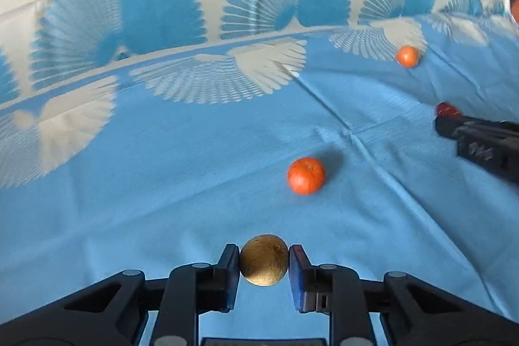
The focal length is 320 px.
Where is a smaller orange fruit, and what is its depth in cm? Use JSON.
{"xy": [408, 56], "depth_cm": 45.1}
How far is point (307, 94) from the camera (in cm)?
40.0
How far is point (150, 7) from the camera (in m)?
0.384
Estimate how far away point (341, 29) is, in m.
0.532
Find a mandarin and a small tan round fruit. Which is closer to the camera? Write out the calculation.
Mandarin: pixel (306, 175), depth ≈ 29.1 cm
Small tan round fruit: pixel (264, 259), depth ≈ 13.4 cm
Compare the depths: 13.4 < 29.1
Closer: small tan round fruit
